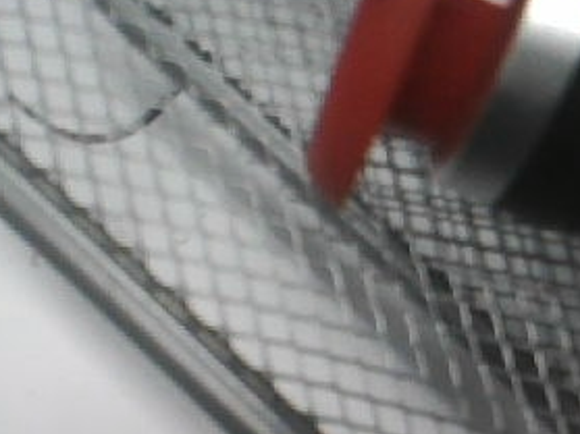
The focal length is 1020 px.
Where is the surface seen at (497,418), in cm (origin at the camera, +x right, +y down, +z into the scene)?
(3.9, 3.8, 19.4)

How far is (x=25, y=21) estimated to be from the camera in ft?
0.687

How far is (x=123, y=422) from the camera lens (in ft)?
0.622

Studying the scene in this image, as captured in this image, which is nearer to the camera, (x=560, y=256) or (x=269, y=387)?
(x=269, y=387)

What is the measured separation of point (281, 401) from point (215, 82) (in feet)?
0.337

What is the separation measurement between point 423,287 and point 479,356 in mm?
17

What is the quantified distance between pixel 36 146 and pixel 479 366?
3.80 inches

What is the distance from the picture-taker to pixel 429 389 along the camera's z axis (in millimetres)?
194

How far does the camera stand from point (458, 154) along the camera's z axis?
119 millimetres

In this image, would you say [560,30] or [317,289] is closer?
[560,30]

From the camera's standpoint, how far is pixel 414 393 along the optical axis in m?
0.194

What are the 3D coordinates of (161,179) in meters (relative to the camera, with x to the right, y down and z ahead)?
(-0.025, -0.007, 0.201)

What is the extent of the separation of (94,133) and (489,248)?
0.265 feet

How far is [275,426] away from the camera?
0.375ft

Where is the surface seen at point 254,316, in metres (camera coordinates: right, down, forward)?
(-0.007, 0.019, 0.195)

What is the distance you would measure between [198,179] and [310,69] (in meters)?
0.032

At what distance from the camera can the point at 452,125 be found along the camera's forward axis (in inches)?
4.63

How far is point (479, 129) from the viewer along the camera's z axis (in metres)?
0.115

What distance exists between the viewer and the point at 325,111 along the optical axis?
11.5cm

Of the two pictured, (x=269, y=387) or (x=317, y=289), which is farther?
(x=317, y=289)
